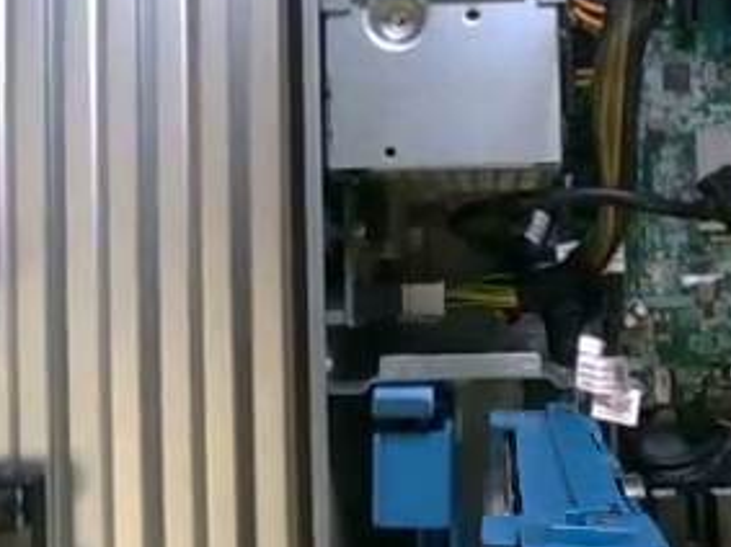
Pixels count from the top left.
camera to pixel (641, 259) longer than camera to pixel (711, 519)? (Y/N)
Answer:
Y
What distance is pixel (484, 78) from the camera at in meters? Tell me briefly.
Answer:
0.271 metres.
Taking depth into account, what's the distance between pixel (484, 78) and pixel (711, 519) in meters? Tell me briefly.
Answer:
Just about 0.171 metres.
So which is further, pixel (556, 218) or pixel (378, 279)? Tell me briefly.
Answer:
Pixel (556, 218) is the more distant one.
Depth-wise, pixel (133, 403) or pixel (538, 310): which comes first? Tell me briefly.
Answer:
Going with pixel (538, 310).
